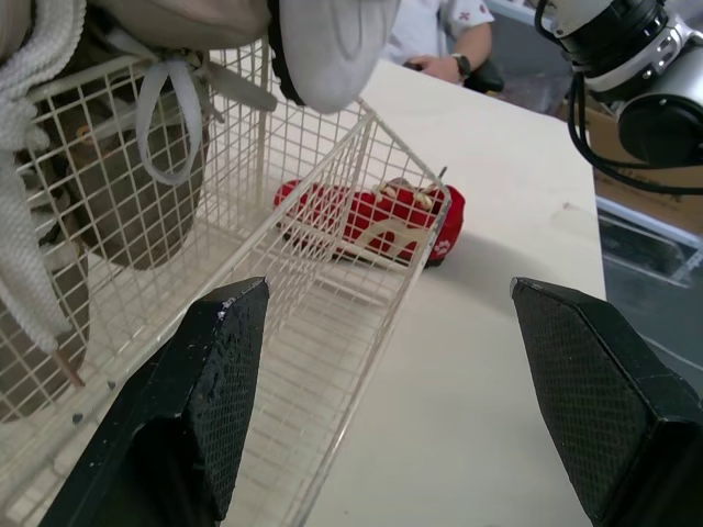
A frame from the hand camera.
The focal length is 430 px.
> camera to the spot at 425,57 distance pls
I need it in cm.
91.2 centimeters
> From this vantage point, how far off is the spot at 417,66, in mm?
906 millimeters
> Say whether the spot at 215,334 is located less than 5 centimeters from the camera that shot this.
no
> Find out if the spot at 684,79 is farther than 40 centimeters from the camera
no
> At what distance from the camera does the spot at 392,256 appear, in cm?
37.1 centimeters
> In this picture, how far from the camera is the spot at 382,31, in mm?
191 millimeters
